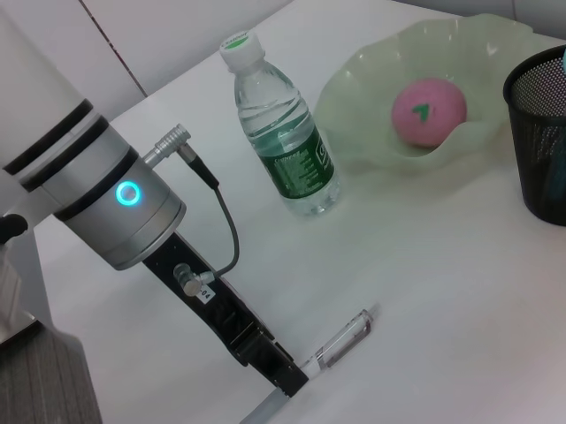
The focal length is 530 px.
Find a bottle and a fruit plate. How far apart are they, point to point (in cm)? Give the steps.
Bottle: pixel (283, 133), depth: about 45.6 cm
Fruit plate: pixel (354, 71), depth: about 57.8 cm
Offset across the image: about 11.3 cm
Depth offset = 57.8 - 45.6 = 12.2 cm
Straight-line distance = sqrt(offset across the image^2 + depth offset^2) = sqrt(11.3^2 + 12.2^2) = 16.6 cm
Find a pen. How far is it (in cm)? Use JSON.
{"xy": [340, 340], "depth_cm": 40.0}
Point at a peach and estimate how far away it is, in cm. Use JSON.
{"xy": [428, 110], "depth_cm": 48.4}
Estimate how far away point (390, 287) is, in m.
0.424
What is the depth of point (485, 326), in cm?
37.0
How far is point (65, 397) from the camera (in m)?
1.560
